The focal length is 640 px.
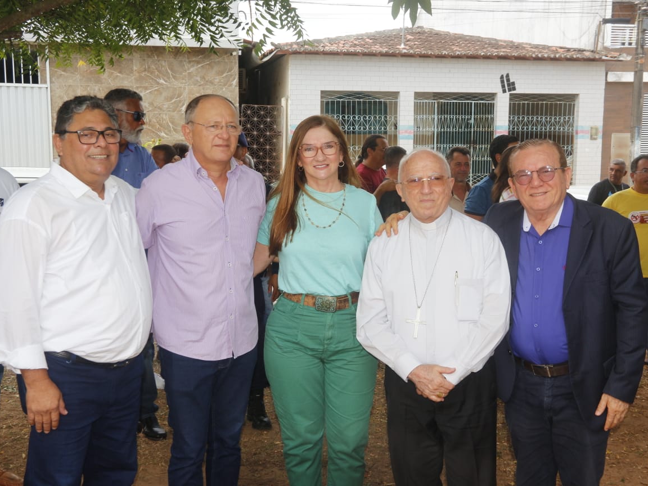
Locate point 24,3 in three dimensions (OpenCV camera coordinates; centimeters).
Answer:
(-219, -175, 469)

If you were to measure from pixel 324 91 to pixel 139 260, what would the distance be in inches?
618

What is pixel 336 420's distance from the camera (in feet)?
10.7

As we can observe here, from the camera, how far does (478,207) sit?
5452mm

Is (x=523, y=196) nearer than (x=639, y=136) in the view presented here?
Yes

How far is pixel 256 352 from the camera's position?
3.46m

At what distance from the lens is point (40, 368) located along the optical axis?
2.60 meters

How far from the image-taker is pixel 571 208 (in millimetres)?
2975

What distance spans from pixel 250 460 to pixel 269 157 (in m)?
14.2

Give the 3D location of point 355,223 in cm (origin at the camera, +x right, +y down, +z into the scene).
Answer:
(16, -10, 329)

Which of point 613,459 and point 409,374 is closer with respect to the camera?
point 409,374

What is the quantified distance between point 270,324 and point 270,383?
31 centimetres

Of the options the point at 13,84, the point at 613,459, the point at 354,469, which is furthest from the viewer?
the point at 13,84

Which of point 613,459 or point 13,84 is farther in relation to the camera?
point 13,84

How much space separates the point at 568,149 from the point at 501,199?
1579 centimetres

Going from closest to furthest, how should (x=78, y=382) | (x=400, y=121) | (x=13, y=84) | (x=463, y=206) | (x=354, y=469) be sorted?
1. (x=78, y=382)
2. (x=354, y=469)
3. (x=463, y=206)
4. (x=13, y=84)
5. (x=400, y=121)

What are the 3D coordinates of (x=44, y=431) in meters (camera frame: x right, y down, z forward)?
(-1.17, 0.79, 2.69)

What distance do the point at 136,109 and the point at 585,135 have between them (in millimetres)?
17491

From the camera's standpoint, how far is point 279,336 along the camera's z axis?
3.26 meters

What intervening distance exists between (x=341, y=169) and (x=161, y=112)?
1207 cm

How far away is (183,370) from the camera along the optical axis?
3125 millimetres

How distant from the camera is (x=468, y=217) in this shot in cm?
309

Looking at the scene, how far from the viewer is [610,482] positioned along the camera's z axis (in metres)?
4.17
